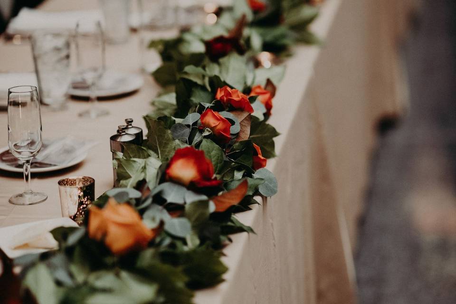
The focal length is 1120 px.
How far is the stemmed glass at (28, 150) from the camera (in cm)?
173.5
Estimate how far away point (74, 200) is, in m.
1.693
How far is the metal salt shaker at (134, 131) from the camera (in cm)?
177.6
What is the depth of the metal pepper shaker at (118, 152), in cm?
175.4
